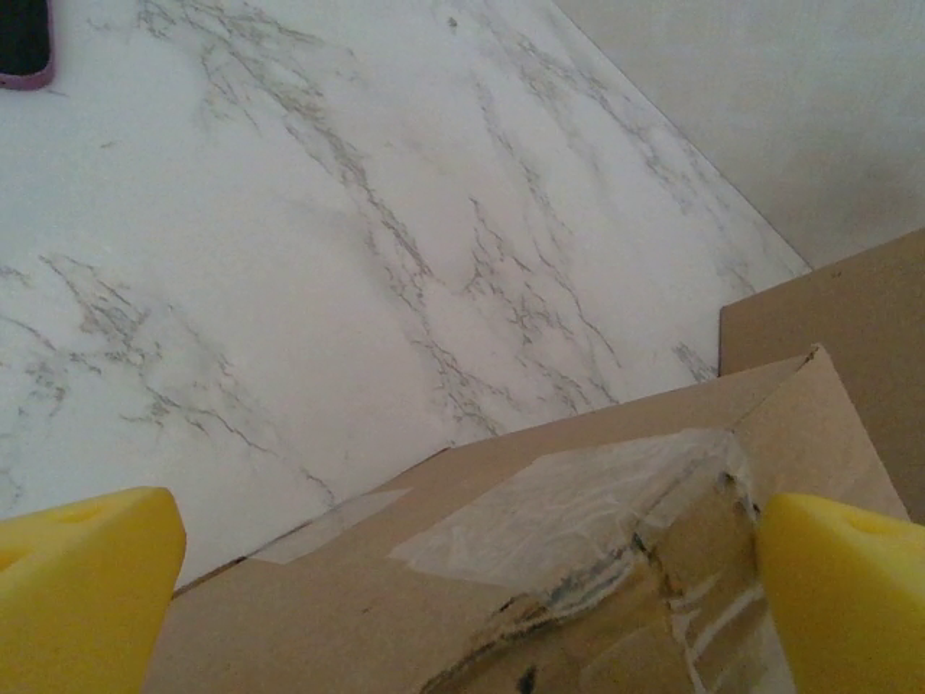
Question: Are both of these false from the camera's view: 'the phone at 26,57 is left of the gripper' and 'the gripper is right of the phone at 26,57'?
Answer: No

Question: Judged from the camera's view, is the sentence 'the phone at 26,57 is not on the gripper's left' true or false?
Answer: False

